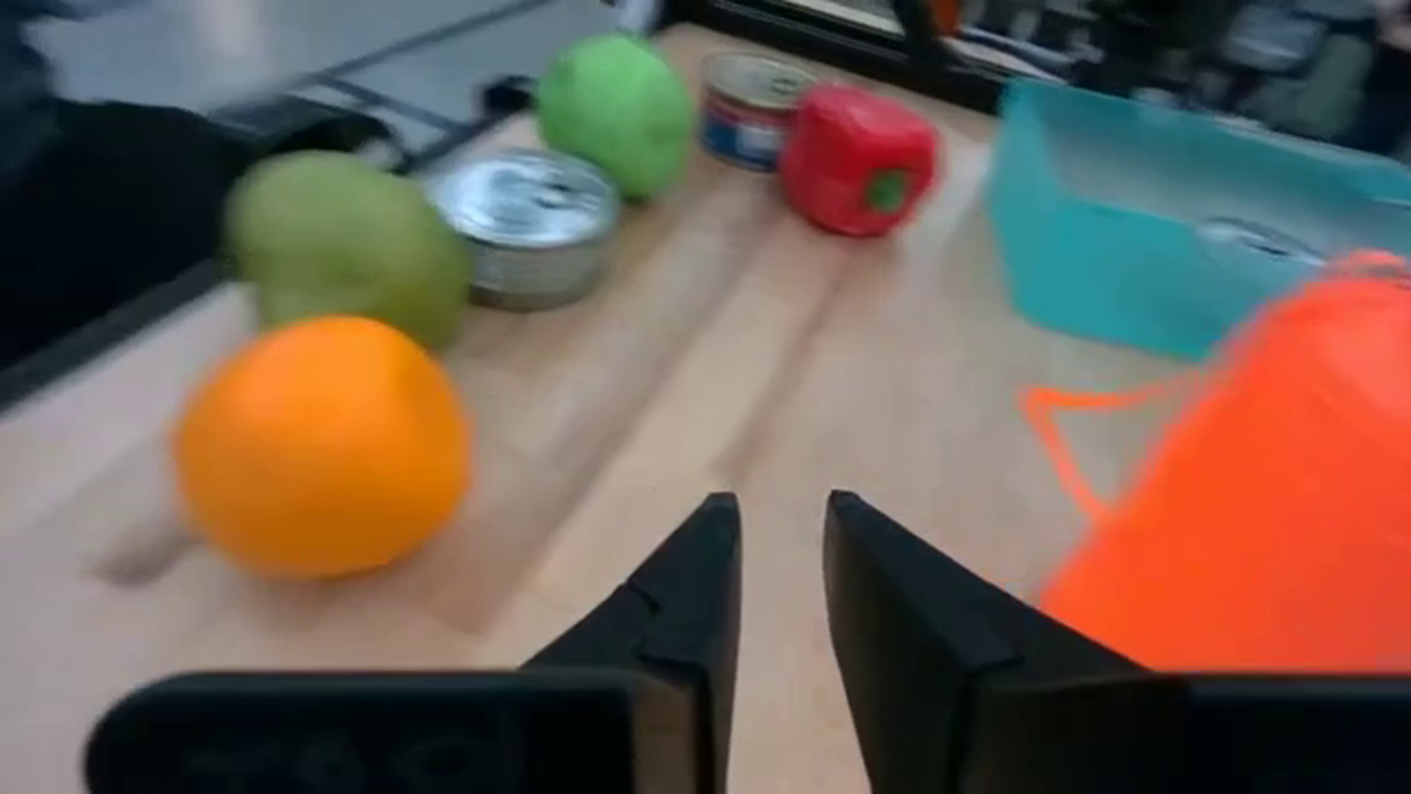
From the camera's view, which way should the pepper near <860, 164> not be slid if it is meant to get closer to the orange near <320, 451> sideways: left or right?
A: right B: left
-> A
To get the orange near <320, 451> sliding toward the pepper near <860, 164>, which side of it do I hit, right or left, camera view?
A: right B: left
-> B
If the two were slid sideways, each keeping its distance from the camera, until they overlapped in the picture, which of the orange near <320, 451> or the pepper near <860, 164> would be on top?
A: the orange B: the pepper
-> A
